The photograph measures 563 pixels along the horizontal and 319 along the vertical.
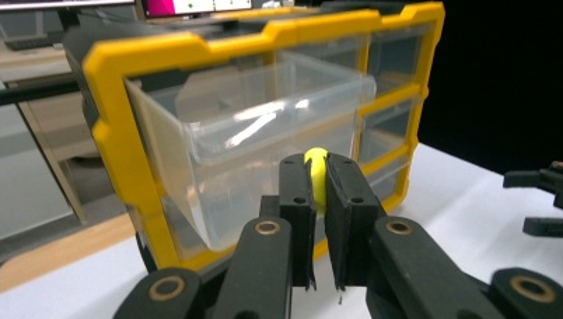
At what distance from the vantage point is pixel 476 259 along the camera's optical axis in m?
0.422

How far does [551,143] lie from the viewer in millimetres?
1043

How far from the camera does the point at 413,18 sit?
13.26 inches

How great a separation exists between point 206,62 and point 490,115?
1.300 metres

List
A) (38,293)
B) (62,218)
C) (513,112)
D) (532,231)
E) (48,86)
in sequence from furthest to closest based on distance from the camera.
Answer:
(62,218) → (513,112) → (48,86) → (38,293) → (532,231)

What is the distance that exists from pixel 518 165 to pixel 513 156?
4.2 cm

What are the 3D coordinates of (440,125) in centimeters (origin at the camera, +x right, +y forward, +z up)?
(71.4, 135.3, 15.4)

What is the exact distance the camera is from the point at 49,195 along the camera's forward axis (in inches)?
52.20

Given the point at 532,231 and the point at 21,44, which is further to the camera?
the point at 21,44

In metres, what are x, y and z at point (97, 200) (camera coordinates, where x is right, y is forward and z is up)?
(-0.973, 1.605, -0.219)

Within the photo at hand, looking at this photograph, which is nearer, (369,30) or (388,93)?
(369,30)

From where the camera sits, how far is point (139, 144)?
0.203 metres

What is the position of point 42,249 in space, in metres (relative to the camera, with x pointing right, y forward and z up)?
(-0.388, 0.492, -0.147)

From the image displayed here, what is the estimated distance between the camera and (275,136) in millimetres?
145

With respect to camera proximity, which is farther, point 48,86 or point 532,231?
point 48,86

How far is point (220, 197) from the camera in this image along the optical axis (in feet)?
0.522

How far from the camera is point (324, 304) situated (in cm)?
37.2

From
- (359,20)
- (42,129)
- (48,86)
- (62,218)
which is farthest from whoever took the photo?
(62,218)

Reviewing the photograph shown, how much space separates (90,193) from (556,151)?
2.106 m

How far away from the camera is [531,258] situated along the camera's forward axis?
0.419 m

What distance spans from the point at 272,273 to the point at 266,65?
21.6 centimetres

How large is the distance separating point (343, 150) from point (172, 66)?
0.414 ft

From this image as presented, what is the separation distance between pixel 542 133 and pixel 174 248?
130.0 centimetres
